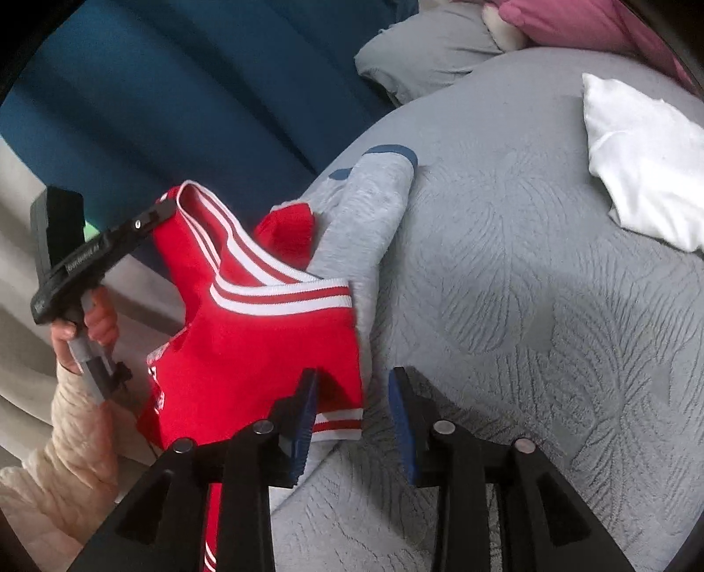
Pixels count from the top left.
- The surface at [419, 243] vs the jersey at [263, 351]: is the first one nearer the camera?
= nope
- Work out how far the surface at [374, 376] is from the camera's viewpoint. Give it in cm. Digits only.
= 13.5
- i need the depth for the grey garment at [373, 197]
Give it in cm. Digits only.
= 16.4
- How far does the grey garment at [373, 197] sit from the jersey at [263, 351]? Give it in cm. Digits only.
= 11.4
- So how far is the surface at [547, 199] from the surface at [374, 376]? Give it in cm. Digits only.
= 14.2
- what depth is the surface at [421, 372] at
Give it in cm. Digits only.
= 12.1
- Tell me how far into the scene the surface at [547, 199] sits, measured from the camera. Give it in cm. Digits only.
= 11.9
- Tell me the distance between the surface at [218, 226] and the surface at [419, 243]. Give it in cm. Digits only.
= 14.3
